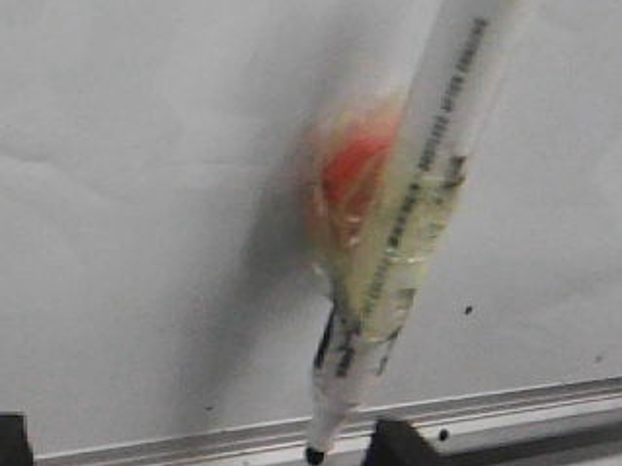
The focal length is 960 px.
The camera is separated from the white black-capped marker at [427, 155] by 0.176 m.
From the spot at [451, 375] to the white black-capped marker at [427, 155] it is 0.121 m.
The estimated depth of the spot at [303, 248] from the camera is 0.220 m.
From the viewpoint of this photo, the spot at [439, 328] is 0.265 m away.
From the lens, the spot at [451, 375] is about 0.283 m away.
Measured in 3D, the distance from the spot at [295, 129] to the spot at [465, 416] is 0.135 m.
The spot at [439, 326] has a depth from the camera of 0.265 m.
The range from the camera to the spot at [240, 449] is 0.255 m.
